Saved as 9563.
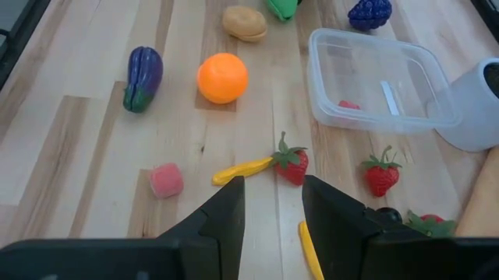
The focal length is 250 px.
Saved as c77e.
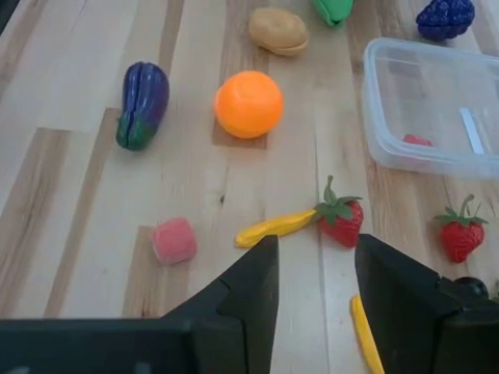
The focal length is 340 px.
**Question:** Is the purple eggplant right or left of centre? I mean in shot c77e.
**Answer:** left

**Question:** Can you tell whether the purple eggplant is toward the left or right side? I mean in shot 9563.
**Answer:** left

